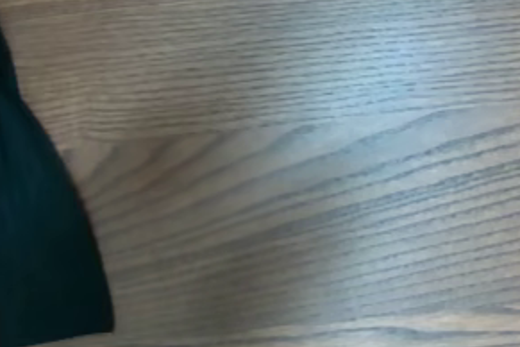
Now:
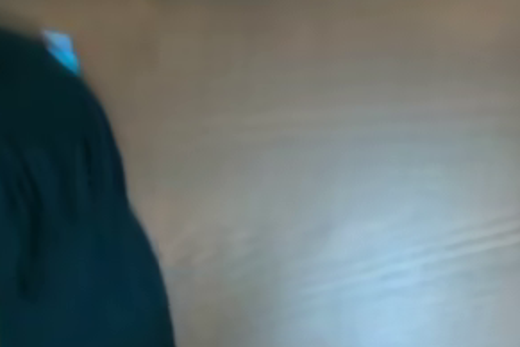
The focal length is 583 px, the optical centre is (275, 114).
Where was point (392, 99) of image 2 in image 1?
out of view
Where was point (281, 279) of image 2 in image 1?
[244, 191]
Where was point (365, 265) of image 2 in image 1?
[361, 167]
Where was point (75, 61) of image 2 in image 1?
out of view
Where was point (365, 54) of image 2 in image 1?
out of view
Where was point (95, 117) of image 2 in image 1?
out of view
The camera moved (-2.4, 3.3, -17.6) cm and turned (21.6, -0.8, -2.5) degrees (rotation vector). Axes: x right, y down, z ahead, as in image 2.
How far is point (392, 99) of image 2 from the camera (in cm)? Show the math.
In image 1: out of view, so can't triangulate
Depth by eye ≈ 54.8 cm
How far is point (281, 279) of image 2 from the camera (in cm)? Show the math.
In image 1: (244, 191)
Lens distortion: small
With the camera's turn undone = (244, 191) rotated by (-21.6, 0.8, 2.5) degrees = (240, 437)
Shift in y = 437 − 279 = 158 px
Pixels from centre = 437 − 114 = 323 px
Depth = (focal length × move down − pixels from centre × move ahead) / shift = (583 × 3.3 − 323 × (-17.6)) / 158 = (1923.9 − (-5684.8)) / 158 = 7608.7 / 158 = 48.2 cm
